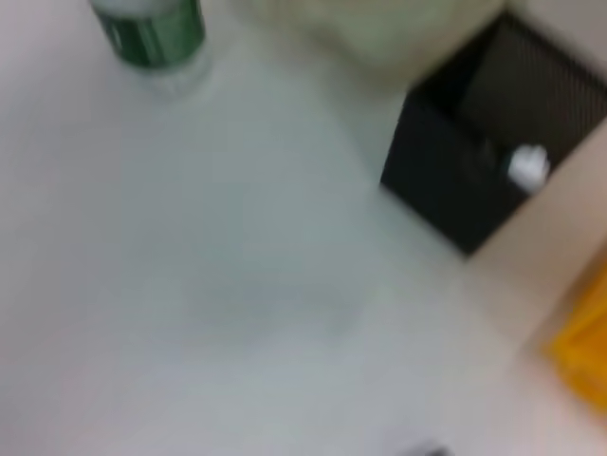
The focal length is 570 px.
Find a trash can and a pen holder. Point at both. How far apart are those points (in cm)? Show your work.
Trash can: pixel (446, 171), depth ≈ 28.1 cm
Pen holder: pixel (473, 161), depth ≈ 26.0 cm
Gap in the image plane ≈ 0.7 cm
Depth gap = 28.1 - 26.0 = 2.1 cm
Distance = sqrt(gap in the image plane^2 + depth gap^2) = sqrt(0.7^2 + 2.1^2) = 2.2 cm
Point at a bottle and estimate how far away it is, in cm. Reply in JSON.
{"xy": [152, 33], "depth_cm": 31.1}
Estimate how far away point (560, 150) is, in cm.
30.5
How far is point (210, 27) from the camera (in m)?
0.41
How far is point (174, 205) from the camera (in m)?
0.36
